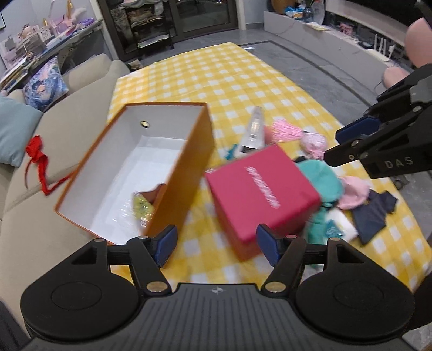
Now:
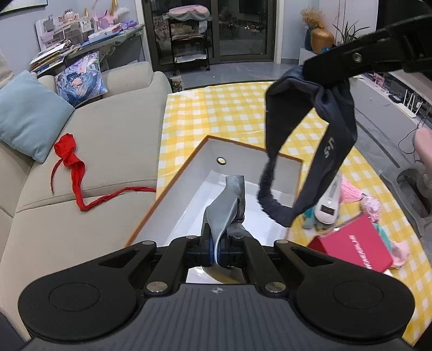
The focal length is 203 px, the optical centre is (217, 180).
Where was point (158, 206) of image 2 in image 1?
[81, 172]
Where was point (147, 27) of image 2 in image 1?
[106, 20]
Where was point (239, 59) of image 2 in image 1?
[203, 32]
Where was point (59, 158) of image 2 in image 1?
[31, 158]
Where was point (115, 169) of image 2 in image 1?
[70, 155]
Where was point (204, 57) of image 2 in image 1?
[166, 36]
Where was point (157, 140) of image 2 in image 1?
[104, 121]
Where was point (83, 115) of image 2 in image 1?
[49, 116]
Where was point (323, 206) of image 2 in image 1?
[244, 147]
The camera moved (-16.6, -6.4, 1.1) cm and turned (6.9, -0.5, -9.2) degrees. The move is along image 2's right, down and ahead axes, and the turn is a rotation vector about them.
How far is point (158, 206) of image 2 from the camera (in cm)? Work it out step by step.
Same point in image 1: (81, 172)
Lens distortion: too large to triangulate
Depth: about 33.4 cm
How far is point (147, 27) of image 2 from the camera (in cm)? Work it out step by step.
Same point in image 1: (106, 20)
Lens distortion: too large to triangulate
Depth: about 176.8 cm
